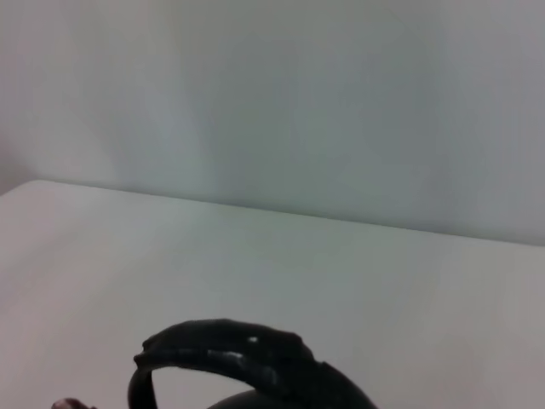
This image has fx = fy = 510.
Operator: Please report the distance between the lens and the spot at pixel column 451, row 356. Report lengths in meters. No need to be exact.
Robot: About 0.33 meters.
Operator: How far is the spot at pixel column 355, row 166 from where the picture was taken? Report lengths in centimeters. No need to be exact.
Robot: Looks like 47 centimeters.
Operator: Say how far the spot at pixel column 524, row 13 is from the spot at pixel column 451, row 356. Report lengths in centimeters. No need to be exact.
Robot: My estimate is 22 centimeters.
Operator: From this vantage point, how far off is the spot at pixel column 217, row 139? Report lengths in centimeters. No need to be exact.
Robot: Close to 55 centimeters.
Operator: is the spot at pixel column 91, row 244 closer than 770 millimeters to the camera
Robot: yes
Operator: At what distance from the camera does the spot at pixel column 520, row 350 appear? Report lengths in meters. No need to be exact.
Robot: Looks like 0.32 meters.
